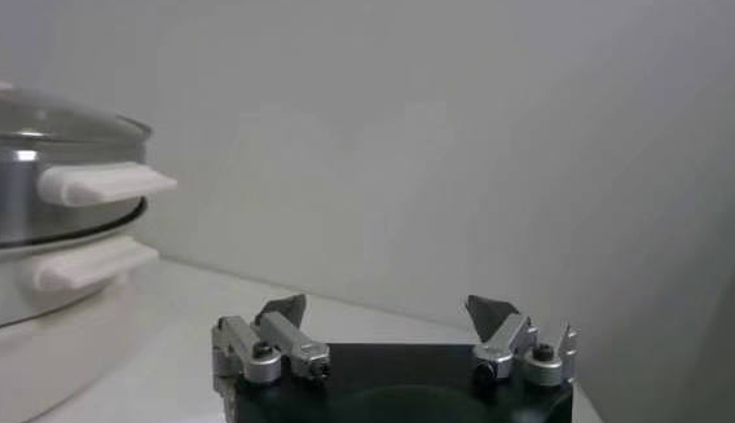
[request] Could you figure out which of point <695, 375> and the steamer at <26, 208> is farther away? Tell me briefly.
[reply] I think point <695, 375>.
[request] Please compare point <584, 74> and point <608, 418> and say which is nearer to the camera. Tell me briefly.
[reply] Going with point <584, 74>.
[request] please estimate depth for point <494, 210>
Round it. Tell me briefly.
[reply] Its depth is about 58 centimetres.
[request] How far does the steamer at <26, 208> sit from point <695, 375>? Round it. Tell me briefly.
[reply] 78 centimetres or so.
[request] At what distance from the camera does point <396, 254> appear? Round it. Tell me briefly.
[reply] 61 centimetres, roughly.
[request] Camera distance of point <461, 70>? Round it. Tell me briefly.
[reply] Roughly 54 centimetres from the viewpoint.
